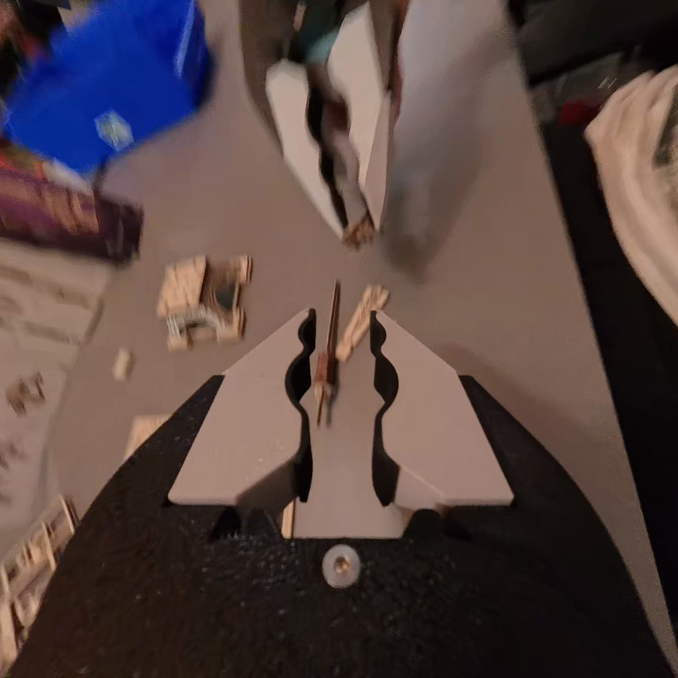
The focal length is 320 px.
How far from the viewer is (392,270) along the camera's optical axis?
24.9cm

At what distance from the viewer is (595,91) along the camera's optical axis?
318 mm

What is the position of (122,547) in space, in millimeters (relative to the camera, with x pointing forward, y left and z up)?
(55, 38, -36)

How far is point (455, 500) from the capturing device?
6.2 centimetres

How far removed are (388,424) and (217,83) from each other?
610 millimetres

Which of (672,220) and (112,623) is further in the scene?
(672,220)

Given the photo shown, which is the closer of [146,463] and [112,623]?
[112,623]

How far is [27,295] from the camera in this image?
339 millimetres

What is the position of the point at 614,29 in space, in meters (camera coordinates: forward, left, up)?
(0.292, -0.249, 0.280)

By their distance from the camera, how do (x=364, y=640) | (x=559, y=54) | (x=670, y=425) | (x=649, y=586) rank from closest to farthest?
(x=364, y=640) < (x=649, y=586) < (x=670, y=425) < (x=559, y=54)

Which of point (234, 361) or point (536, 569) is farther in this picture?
point (234, 361)

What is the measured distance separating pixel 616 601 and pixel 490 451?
0.030 m

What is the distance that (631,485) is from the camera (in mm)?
150

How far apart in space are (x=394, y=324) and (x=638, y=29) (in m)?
0.397

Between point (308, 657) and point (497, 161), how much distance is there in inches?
11.93

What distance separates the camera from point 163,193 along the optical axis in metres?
0.431

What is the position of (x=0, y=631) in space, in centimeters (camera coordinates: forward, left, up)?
(26.0, 27.6, -23.9)

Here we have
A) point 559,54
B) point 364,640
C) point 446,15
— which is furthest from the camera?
point 446,15

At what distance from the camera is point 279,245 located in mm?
308

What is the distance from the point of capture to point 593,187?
26.0 centimetres

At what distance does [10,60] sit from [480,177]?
2393 mm

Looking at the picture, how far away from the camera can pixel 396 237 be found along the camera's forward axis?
25.9cm

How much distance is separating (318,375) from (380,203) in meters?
0.118
